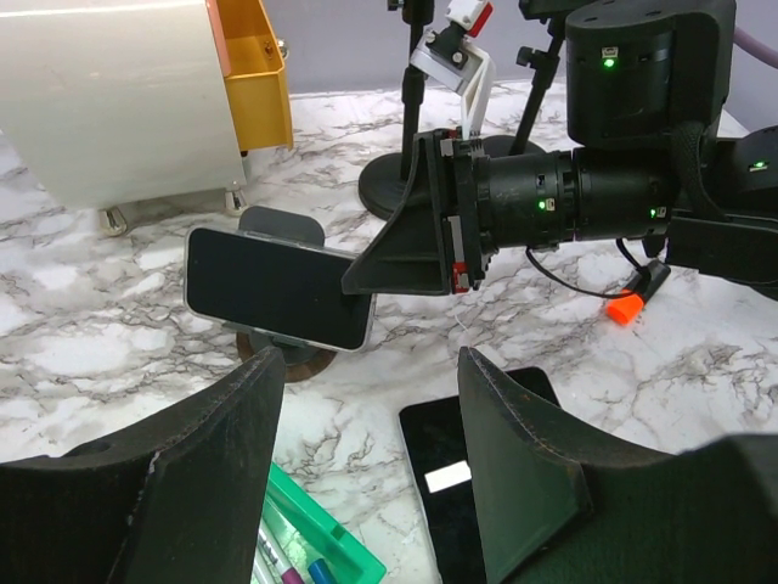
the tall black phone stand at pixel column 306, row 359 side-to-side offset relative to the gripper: Left: 69 millimetres.
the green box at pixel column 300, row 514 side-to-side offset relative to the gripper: Left: 50 millimetres.
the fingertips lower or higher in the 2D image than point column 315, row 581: Higher.
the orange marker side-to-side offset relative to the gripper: Right: 238 millimetres.
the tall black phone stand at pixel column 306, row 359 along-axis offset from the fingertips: 146 millimetres.
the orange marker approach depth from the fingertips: 214 millimetres.
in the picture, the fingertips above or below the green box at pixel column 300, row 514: Above.
